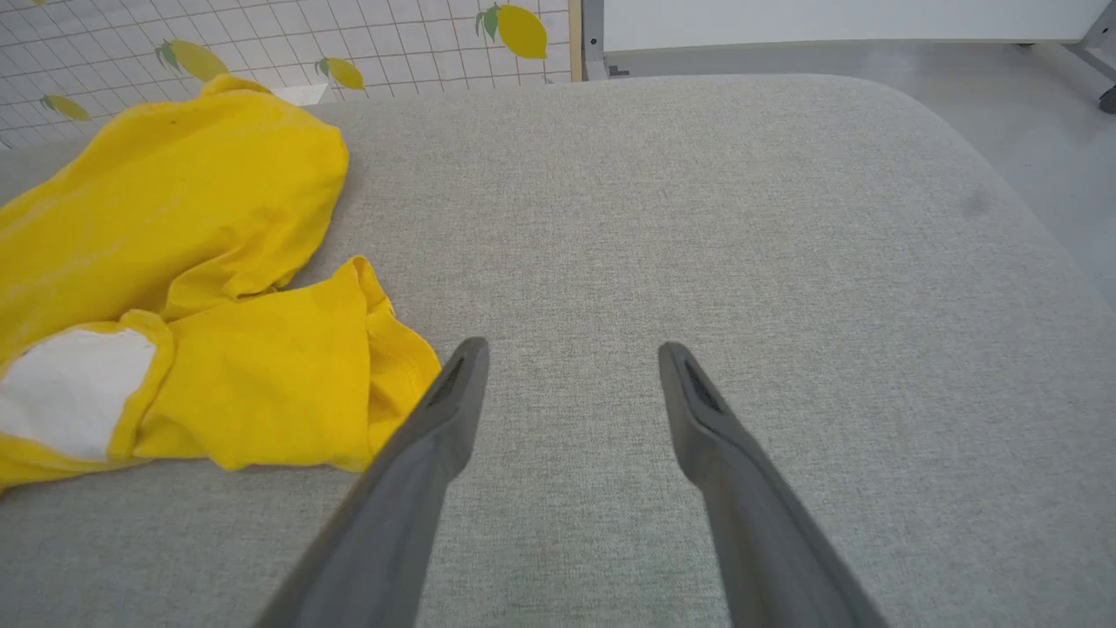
Estimate the physical length of the sleeve from the picture. Reply in plain English. -> Approximately 0.117m.
